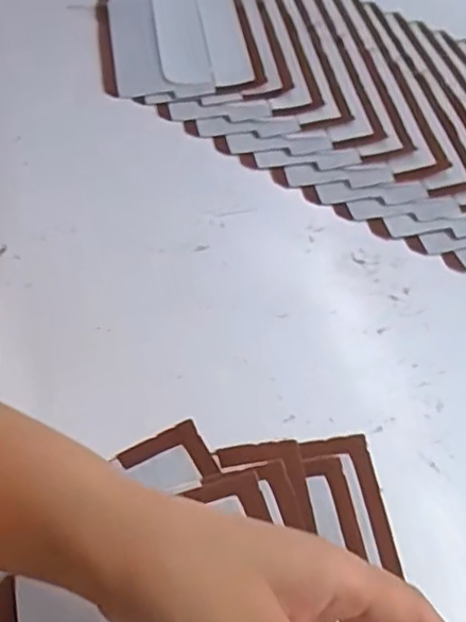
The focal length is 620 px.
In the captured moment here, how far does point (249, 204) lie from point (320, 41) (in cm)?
17.7

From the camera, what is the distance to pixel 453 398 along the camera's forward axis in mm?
346

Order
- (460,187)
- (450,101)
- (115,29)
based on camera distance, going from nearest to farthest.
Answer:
(460,187) < (450,101) < (115,29)

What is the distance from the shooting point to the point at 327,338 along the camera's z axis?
365mm

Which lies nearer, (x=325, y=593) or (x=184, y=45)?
(x=325, y=593)

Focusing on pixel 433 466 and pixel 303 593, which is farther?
pixel 433 466

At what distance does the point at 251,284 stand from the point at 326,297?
0.154 feet

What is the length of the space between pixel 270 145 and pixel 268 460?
0.235 metres

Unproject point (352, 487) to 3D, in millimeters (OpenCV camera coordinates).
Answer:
(61, 89, 318)

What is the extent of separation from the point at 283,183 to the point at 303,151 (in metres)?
0.032

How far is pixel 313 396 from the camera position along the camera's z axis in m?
0.346

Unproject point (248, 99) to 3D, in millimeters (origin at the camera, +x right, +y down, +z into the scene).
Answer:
(12, -162, 469)

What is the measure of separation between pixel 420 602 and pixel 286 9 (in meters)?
0.471

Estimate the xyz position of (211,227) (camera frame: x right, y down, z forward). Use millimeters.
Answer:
(-14, -55, 406)

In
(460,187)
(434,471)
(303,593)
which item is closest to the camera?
(303,593)

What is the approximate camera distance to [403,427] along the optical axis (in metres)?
0.335

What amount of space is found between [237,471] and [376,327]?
0.122 m

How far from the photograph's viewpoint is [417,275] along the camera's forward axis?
1.278ft

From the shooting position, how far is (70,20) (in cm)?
56.2

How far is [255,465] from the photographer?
0.318m

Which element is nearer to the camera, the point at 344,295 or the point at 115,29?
the point at 344,295

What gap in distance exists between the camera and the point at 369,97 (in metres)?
0.458

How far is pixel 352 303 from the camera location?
14.94 inches
